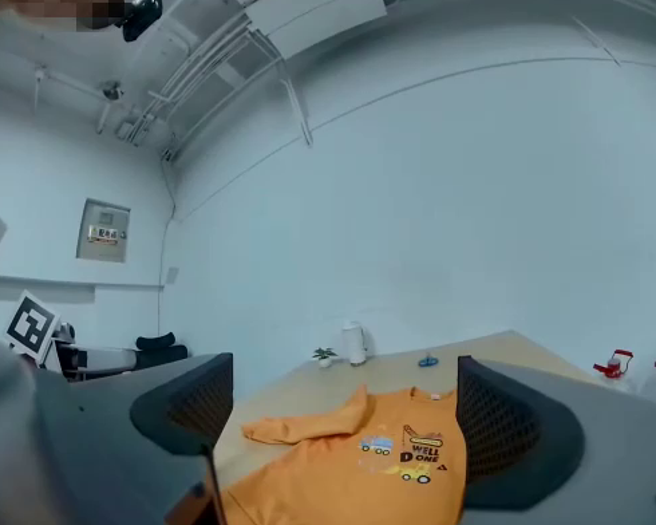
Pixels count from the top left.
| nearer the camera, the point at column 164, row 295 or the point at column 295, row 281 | the point at column 295, row 281 |
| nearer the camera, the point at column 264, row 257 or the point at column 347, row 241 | the point at column 347, row 241 |
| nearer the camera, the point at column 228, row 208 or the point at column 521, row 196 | the point at column 521, row 196 |
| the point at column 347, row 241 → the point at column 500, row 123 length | 101 cm |
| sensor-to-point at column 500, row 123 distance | 70 cm |
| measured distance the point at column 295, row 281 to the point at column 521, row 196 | 120 cm |
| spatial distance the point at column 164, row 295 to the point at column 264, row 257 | 132 cm |
